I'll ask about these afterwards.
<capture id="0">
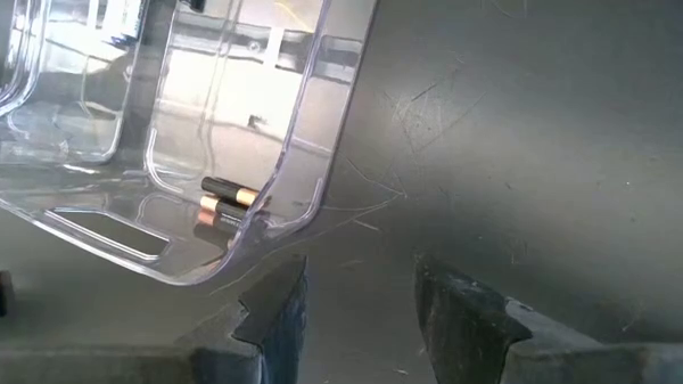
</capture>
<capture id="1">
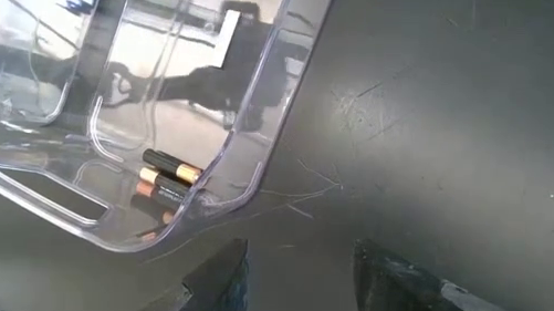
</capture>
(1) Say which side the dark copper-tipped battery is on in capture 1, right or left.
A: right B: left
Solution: B: left
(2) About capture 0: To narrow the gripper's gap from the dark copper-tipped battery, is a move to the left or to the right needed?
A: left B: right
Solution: A: left
